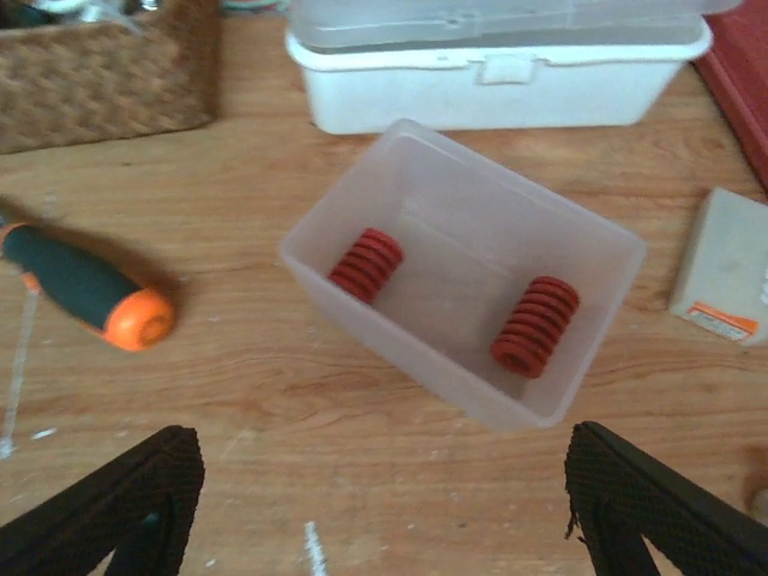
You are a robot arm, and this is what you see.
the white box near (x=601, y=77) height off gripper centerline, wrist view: up: 2 inches
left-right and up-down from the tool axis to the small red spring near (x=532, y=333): right: 3 inches / down: 2 inches
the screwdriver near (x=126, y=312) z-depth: 9 inches
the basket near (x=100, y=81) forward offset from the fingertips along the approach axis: 9 inches
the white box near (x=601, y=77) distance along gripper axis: 10 inches
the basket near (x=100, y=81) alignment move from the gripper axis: left: 7 inches / up: 2 inches
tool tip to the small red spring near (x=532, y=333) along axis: 5 inches
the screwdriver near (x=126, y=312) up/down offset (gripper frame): down: 2 inches
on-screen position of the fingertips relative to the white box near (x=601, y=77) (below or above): below
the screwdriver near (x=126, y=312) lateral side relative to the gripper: left
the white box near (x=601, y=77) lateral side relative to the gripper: right
